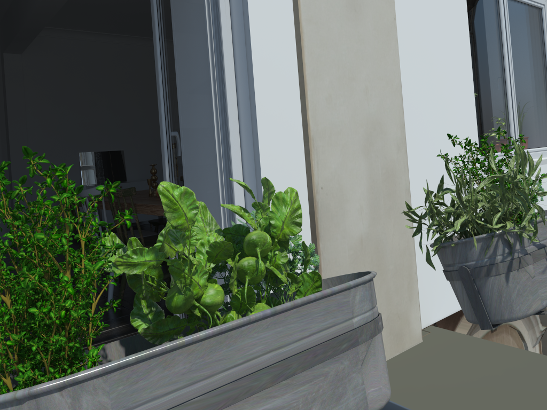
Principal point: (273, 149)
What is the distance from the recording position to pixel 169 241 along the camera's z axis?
50 cm

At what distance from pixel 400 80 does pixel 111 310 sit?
2.39 m

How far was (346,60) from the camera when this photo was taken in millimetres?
2045

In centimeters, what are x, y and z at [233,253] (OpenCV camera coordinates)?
(-5, 13, 58)

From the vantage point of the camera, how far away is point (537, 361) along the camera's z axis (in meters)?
1.97

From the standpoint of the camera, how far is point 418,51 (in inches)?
100

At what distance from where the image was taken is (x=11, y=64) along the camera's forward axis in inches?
256

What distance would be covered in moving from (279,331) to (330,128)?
59.6 inches

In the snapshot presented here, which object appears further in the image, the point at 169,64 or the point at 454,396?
the point at 169,64

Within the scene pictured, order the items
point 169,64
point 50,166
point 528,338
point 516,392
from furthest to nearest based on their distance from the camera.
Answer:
1. point 169,64
2. point 528,338
3. point 516,392
4. point 50,166

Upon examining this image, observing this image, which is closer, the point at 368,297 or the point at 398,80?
the point at 368,297

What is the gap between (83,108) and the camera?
7.27 m

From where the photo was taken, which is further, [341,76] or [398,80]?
[398,80]

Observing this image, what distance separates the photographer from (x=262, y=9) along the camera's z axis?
189 centimetres

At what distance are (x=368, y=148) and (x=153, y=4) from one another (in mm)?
1282

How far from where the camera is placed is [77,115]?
23.6ft

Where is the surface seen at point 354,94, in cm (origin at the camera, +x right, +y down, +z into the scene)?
(36, -24, 207)

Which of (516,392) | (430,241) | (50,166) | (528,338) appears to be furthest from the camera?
(528,338)

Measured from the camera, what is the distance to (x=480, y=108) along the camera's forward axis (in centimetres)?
320

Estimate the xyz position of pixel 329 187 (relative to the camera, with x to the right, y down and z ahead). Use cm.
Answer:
(23, 16, 193)

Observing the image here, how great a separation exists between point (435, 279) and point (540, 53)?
95.4 inches

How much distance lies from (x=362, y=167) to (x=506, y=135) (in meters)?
1.88

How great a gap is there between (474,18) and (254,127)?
2.16 metres
